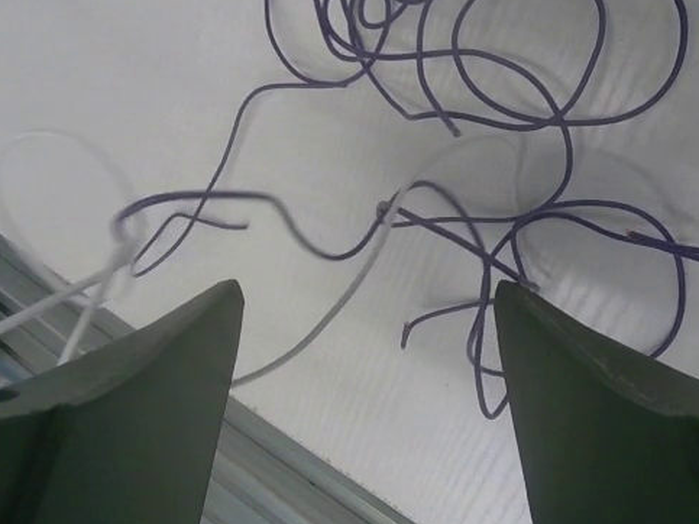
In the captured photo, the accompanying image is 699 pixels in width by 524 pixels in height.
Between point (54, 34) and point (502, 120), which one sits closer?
point (502, 120)

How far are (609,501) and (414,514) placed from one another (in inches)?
7.35

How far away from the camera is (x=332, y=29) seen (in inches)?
8.26

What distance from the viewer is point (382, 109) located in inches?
8.17

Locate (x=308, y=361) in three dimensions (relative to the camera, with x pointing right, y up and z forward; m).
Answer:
(-0.018, -0.044, 0.258)

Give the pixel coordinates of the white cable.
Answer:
(327, 317)

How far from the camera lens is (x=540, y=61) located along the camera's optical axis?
0.576 ft

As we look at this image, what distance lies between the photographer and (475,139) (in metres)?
0.193

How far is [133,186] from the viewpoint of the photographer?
288mm

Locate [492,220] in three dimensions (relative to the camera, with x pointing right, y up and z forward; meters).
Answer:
(0.051, 0.015, 0.197)

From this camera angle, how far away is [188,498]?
0.366ft

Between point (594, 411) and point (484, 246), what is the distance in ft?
0.394

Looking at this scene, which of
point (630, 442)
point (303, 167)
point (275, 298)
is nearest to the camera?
point (630, 442)

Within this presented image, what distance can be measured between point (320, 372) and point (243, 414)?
0.195 feet

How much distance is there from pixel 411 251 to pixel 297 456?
0.416 ft

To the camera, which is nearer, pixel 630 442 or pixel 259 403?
pixel 630 442

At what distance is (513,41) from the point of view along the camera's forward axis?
0.178 m

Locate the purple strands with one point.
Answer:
[484,99]

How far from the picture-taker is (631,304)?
0.181m
